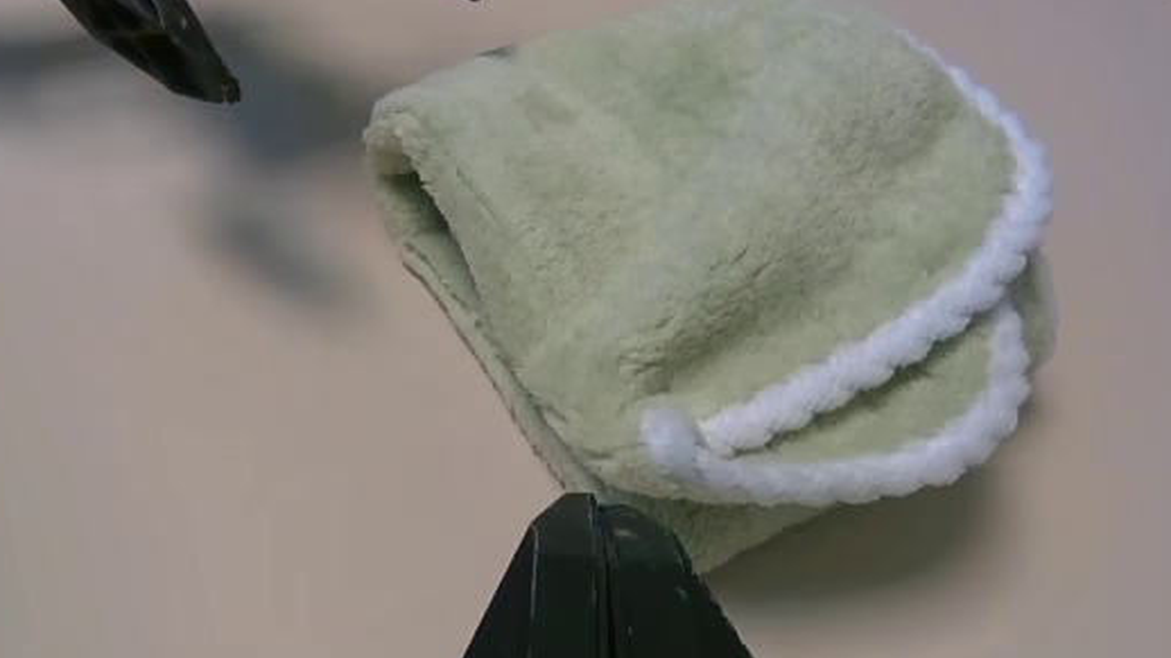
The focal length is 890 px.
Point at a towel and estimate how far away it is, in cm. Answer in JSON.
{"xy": [724, 227], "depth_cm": 18.6}
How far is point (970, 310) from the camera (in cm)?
18.0
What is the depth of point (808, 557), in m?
0.20
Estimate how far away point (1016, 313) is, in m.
0.19
